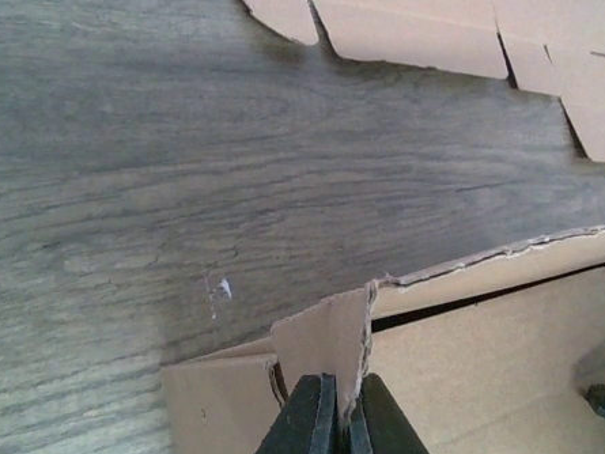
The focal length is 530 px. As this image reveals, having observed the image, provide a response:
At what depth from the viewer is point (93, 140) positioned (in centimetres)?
30.7

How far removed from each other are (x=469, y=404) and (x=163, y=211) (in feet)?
0.716

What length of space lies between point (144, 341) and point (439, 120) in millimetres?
267

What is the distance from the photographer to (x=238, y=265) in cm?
31.8

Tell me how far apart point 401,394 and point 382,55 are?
0.316 metres

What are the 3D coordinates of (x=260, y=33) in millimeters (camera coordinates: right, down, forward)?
(-29, -135, 368)

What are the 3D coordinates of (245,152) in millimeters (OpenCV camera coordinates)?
(-36, -47, 339)

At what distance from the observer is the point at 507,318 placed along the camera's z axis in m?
0.150

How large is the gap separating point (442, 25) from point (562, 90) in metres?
0.135

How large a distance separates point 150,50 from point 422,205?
0.209 metres

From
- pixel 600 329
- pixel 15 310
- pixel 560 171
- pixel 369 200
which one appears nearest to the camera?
pixel 600 329

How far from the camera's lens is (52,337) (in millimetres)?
273

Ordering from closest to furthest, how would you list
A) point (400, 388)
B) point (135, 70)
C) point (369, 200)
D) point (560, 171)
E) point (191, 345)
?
point (400, 388) → point (191, 345) → point (135, 70) → point (369, 200) → point (560, 171)

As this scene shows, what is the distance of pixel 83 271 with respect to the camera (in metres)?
0.287

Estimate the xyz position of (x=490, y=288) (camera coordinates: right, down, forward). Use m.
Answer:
(0.052, 0.017, 0.146)

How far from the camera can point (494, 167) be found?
16.34 inches

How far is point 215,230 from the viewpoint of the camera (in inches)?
12.55

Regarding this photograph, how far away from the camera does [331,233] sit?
1.136 ft

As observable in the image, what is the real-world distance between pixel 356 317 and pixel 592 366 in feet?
0.334

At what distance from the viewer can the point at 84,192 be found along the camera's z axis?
0.298 metres

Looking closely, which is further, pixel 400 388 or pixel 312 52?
pixel 312 52

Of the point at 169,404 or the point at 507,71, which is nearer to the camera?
the point at 169,404
